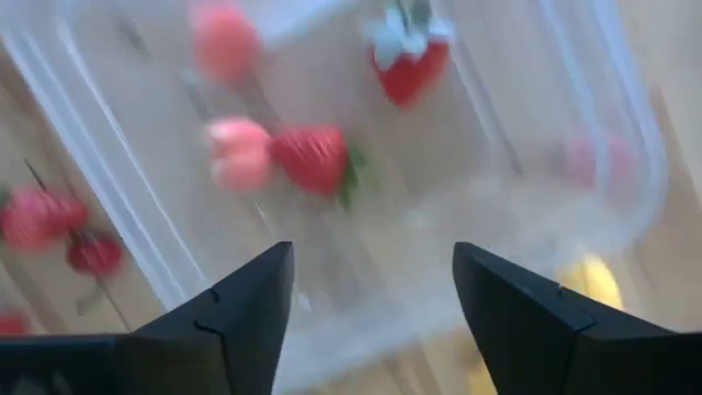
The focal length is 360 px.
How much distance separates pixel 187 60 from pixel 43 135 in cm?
8.9

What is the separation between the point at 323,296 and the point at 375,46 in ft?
0.441

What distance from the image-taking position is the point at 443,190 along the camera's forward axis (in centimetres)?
18.7

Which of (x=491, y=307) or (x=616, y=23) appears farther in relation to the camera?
(x=616, y=23)

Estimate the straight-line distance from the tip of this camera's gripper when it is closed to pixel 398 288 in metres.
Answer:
0.094

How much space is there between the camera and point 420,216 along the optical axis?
0.622ft

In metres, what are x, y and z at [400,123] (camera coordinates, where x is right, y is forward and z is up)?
(0.026, 0.182, 0.038)

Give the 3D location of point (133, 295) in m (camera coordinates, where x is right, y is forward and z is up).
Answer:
(-0.123, 0.201, -0.056)

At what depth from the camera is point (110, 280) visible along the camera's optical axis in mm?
200

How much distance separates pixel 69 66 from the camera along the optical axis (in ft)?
0.600

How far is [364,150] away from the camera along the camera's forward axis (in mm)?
185

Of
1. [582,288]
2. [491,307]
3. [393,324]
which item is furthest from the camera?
[393,324]

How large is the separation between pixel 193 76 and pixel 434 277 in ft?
0.541

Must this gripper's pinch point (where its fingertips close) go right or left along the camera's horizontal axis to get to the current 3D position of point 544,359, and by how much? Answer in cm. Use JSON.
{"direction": "right", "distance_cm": 2.7}

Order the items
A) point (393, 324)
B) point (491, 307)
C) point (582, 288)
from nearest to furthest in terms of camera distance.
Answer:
point (491, 307) < point (582, 288) < point (393, 324)

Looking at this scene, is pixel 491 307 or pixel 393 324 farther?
pixel 393 324

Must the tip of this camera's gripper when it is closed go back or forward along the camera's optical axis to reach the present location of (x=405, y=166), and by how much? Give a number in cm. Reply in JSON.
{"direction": "forward", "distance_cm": 7.6}

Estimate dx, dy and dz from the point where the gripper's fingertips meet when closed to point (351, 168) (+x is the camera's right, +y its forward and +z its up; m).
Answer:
(-0.010, 0.077, 0.034)

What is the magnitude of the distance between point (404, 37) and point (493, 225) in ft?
0.349

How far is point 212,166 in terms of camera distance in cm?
18.8

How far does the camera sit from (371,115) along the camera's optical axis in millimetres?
182

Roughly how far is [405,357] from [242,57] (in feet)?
0.595

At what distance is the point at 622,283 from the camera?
0.633 feet

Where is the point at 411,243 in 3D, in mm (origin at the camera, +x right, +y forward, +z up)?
(33, 192, -24)

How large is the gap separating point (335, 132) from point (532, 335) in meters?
0.134

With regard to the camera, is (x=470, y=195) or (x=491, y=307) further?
(x=470, y=195)

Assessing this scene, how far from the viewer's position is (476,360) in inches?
7.92
